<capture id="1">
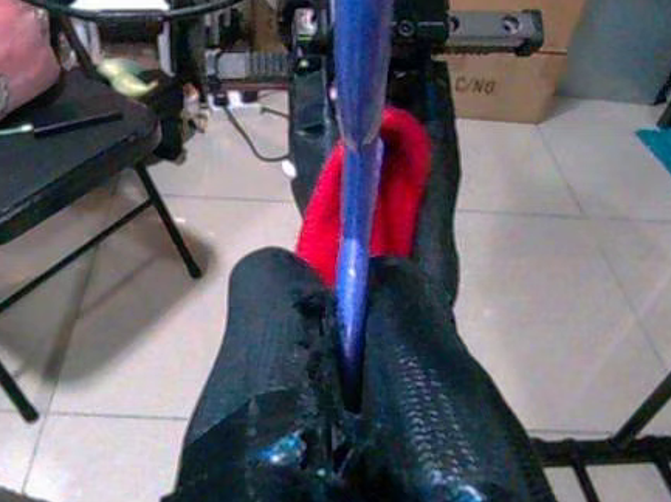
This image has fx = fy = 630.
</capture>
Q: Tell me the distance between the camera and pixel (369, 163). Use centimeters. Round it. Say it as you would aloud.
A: Seven centimetres.
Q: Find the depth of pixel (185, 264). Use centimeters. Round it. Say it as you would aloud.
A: One hundred twenty-two centimetres.
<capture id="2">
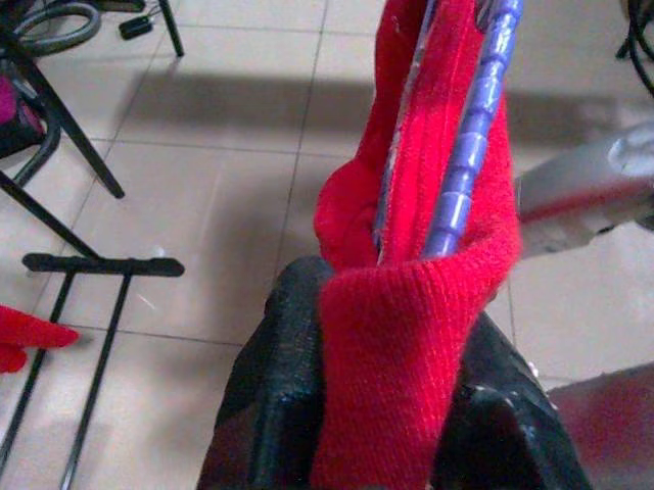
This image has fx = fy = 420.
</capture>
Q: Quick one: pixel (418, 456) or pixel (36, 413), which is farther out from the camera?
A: Pixel (36, 413).
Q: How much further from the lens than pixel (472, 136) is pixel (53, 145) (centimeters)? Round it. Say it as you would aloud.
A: One hundred nine centimetres.
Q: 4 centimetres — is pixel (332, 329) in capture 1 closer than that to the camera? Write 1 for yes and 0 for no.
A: 0
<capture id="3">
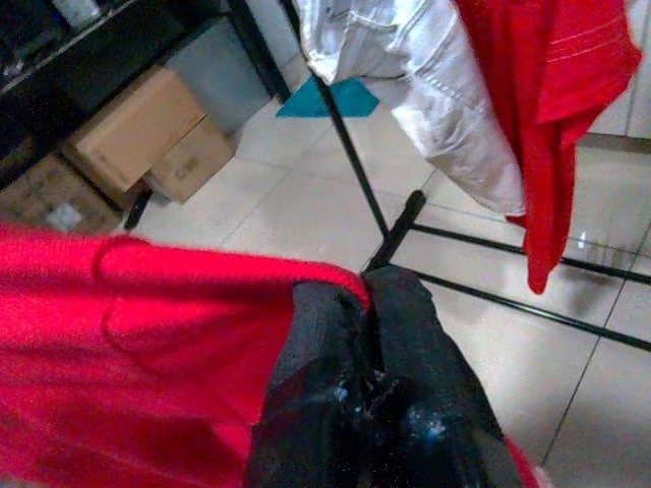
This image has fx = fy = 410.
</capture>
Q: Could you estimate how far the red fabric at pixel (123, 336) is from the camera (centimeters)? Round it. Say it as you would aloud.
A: Ten centimetres.
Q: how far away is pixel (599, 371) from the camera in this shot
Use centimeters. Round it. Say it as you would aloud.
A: Seventy-four centimetres.
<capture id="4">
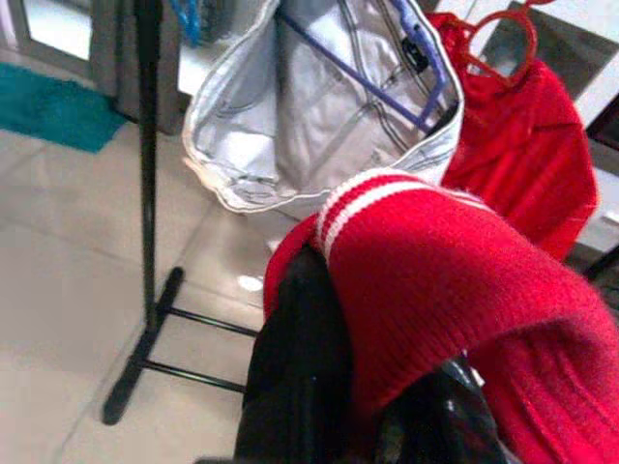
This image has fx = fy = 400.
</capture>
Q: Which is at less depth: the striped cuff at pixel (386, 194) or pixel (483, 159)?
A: The striped cuff at pixel (386, 194).
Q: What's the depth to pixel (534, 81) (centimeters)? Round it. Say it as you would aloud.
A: Thirty-eight centimetres.
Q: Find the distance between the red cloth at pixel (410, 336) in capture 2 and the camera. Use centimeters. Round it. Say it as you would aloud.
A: Five centimetres.
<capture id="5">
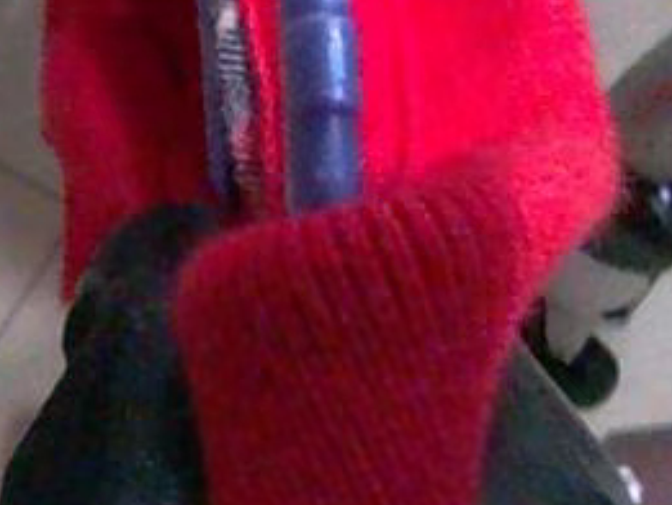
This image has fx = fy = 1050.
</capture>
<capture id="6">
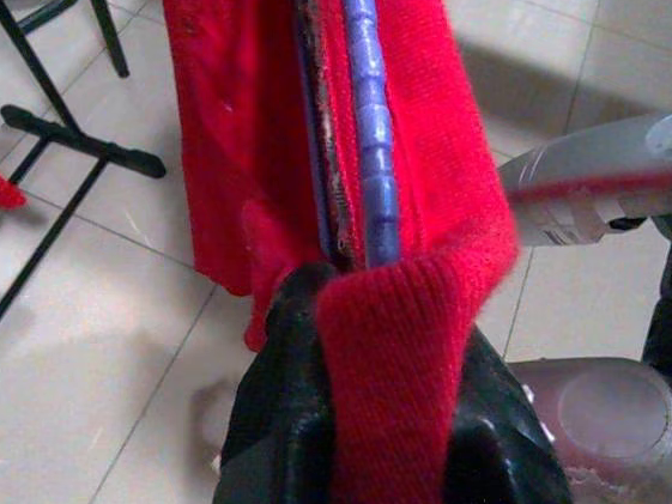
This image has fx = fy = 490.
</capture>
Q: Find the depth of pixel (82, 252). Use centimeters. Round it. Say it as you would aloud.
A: Ninety-two centimetres.
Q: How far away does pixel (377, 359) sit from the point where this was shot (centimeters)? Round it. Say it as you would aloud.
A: Six centimetres.
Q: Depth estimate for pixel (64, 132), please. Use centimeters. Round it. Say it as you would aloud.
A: One hundred two centimetres.
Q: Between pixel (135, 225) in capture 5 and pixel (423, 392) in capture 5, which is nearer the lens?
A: Pixel (423, 392) in capture 5.
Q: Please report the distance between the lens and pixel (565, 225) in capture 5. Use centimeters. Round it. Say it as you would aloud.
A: Six centimetres.
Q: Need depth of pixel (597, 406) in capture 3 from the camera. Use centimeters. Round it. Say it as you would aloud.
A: Seventy-one centimetres.
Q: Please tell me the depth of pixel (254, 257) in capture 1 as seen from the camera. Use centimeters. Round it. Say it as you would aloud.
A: Nine centimetres.
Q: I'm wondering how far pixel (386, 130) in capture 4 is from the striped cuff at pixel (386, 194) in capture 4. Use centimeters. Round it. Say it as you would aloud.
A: Thirty-six centimetres.
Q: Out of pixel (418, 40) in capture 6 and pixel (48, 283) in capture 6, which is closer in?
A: Pixel (418, 40) in capture 6.
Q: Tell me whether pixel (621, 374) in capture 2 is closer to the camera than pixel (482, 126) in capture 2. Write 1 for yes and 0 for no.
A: 0
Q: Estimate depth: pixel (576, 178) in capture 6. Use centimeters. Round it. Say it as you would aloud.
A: Forty-one centimetres.
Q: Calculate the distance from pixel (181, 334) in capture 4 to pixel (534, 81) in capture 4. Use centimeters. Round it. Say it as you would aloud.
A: Eighty-five centimetres.
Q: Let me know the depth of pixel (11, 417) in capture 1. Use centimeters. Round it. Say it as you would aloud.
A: One hundred centimetres.
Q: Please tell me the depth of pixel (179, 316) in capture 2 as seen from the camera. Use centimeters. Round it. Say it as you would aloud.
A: Ninety-three centimetres.
